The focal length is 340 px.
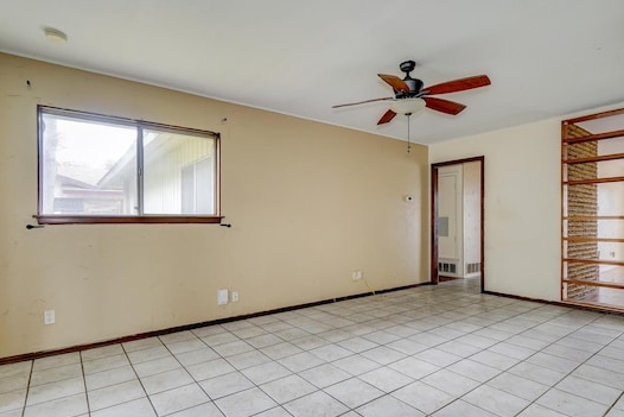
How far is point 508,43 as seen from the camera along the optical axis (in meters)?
2.88

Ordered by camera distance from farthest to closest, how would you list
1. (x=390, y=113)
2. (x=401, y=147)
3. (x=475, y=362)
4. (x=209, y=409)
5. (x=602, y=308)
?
(x=401, y=147)
(x=602, y=308)
(x=390, y=113)
(x=475, y=362)
(x=209, y=409)

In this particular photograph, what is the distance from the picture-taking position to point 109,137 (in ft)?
11.7

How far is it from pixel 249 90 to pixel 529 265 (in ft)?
15.5

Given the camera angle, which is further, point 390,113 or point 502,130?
point 502,130

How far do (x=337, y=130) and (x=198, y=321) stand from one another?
3.31m

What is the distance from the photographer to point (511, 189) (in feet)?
17.5

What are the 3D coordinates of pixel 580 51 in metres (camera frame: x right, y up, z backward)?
(2.36, 1.37, -3.00)

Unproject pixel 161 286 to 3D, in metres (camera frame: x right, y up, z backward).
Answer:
(-1.62, -0.85, -3.69)

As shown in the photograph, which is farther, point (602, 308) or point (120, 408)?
point (602, 308)

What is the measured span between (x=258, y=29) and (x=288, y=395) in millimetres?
2750

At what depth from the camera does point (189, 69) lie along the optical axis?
3449mm

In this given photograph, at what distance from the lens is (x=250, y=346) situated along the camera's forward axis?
328 centimetres

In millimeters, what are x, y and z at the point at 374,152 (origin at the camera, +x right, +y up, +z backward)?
(1048, 922, -5729)

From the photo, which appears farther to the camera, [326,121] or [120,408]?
[326,121]

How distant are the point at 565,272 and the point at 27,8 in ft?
21.2

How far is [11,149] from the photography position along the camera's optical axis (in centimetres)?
306

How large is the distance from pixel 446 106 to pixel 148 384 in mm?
3528

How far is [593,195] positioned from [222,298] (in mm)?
5869

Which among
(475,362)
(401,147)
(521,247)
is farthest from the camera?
(401,147)

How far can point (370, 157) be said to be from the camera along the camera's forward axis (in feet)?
18.6

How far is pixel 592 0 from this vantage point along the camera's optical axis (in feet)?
7.66

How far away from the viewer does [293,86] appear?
12.6ft
